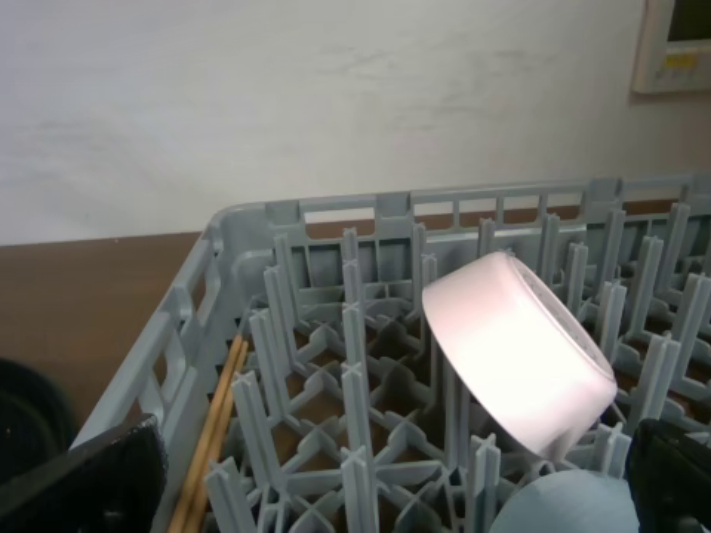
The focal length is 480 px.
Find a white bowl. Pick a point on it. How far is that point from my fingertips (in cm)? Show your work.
Where the fingertips would meet: pixel (388, 441), depth ≈ 9.5 cm
White bowl: pixel (528, 360), depth ≈ 22.0 cm
Forward = object depth - fingertip depth = 22.0 - 9.5 = 12.5 cm
Right of the fingertips ≈ 6.3 cm
Down from the fingertips ≈ 0.9 cm
Total distance = sqrt(forward^2 + right^2 + down^2) = sqrt(12.5^2 + 6.3^2 + 0.9^2) = 14.0 cm
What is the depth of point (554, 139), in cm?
60.5
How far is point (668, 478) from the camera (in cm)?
8.2
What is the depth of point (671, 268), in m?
0.425
